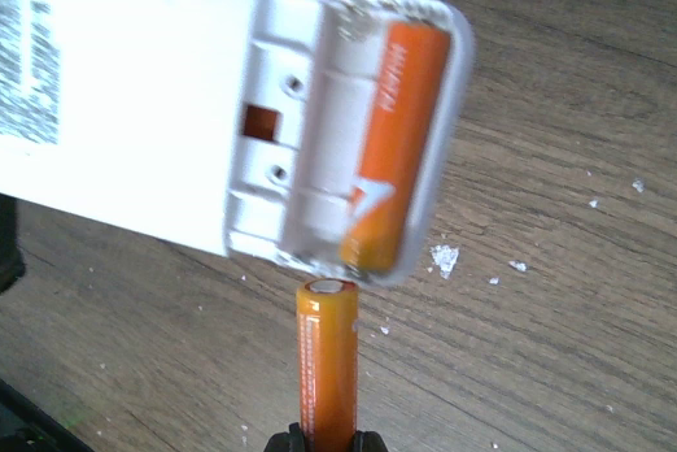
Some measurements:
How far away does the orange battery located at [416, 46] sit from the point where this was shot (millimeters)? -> Its depth is about 83 millimeters.
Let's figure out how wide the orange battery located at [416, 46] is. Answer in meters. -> 0.010 meters
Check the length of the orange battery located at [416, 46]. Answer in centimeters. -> About 4.3 centimeters.
